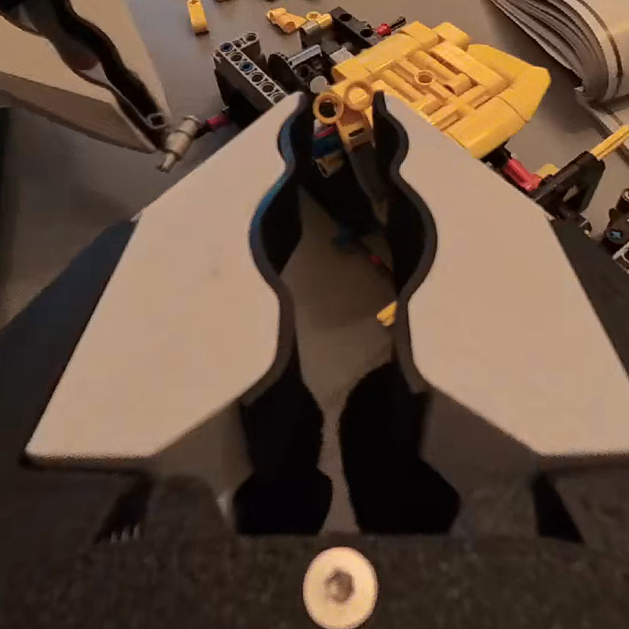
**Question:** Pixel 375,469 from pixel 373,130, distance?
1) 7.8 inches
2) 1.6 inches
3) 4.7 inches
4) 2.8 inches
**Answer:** 3) 4.7 inches

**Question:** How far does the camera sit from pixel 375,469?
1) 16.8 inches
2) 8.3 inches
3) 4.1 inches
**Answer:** 2) 8.3 inches

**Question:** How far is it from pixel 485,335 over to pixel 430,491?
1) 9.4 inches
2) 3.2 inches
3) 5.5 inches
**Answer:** 3) 5.5 inches

